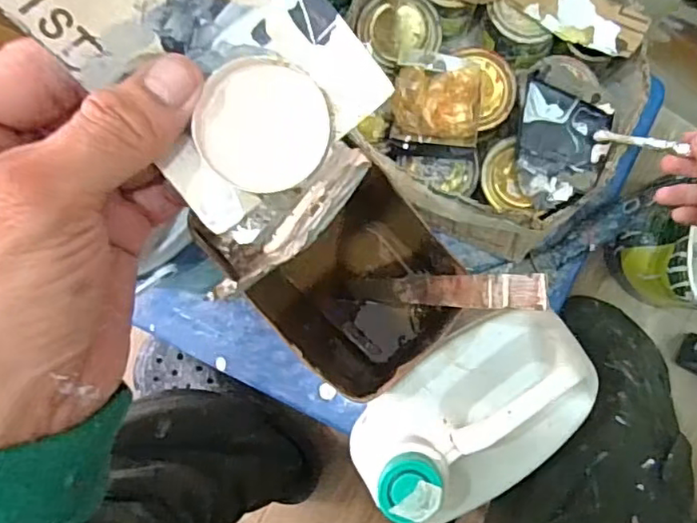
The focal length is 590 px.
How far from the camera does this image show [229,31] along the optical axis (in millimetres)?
206

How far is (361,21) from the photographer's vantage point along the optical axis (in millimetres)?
520

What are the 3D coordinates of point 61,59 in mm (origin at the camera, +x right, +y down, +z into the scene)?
(-78, -55, 193)

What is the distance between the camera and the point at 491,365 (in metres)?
0.382

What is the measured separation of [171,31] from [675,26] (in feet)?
1.859

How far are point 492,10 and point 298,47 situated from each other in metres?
0.367

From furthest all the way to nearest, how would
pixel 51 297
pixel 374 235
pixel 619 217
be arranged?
1. pixel 374 235
2. pixel 619 217
3. pixel 51 297

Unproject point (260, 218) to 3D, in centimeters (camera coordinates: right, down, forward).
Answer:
(-4.8, -2.4, 37.7)

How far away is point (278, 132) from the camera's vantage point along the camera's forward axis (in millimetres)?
199

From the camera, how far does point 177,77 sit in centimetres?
19.4

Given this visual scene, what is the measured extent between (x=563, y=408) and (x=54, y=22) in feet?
1.102

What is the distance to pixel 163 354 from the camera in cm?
70.2

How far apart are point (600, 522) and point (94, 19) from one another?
48.0 centimetres

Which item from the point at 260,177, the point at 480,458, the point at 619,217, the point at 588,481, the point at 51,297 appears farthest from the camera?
the point at 619,217

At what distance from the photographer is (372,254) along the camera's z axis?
0.592m

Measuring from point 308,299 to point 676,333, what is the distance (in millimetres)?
467

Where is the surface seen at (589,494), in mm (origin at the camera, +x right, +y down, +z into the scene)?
(210, 203, 465)

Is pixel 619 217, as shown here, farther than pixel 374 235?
No

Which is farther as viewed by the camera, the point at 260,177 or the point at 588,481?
the point at 588,481

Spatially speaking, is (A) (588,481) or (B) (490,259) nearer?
(A) (588,481)

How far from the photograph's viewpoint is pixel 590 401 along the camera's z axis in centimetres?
37.3

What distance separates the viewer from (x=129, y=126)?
186 mm

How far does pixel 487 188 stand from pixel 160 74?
35.7 centimetres
